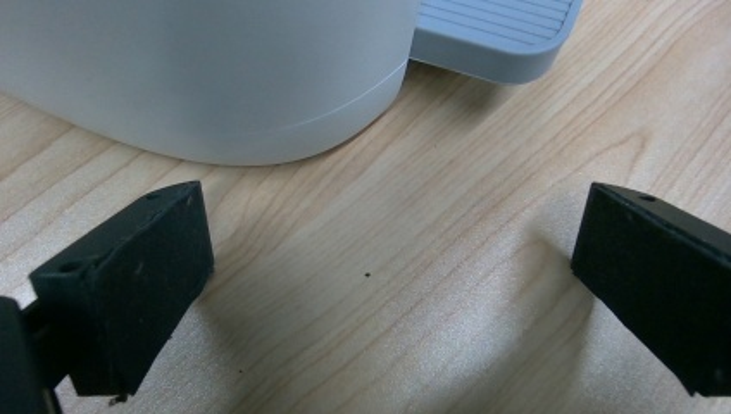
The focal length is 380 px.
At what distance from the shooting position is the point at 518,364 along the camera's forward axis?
0.287 ft

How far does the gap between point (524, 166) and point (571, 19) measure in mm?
38

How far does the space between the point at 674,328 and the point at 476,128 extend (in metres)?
0.069

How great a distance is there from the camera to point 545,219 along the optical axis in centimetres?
10.1

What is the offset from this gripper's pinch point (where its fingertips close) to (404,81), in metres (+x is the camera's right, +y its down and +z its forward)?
(0.002, -0.042, 0.007)

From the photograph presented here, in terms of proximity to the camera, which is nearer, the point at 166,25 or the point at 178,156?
the point at 166,25

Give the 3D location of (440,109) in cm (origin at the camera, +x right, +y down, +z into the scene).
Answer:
(2.3, -3.0, 11.5)

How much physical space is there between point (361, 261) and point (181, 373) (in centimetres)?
4.9

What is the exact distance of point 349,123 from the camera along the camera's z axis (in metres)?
0.096

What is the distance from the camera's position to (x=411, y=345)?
0.089 metres

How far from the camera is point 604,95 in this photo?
11.8 centimetres

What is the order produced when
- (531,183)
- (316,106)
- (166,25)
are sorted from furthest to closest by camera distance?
(531,183) → (316,106) → (166,25)

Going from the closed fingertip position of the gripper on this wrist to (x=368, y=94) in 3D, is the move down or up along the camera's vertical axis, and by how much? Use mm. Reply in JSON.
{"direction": "up", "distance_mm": 29}

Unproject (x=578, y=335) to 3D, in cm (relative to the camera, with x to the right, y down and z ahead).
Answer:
(5.2, 3.1, 9.0)

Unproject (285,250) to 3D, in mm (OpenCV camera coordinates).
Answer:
(-21, 11, 97)

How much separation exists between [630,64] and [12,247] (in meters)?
0.190

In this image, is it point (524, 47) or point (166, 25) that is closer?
point (166, 25)

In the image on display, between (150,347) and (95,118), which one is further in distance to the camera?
(95,118)

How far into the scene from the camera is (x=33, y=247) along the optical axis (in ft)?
0.318

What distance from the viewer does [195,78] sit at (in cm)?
7.3

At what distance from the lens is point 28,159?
0.350 ft

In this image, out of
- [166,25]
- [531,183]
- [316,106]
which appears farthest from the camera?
[531,183]

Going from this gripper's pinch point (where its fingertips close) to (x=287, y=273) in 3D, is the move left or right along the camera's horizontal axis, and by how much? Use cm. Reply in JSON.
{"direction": "left", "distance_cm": 3.0}

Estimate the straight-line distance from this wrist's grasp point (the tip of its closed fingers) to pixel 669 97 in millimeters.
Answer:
94

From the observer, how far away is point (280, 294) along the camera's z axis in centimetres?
9.3

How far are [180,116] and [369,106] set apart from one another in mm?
45
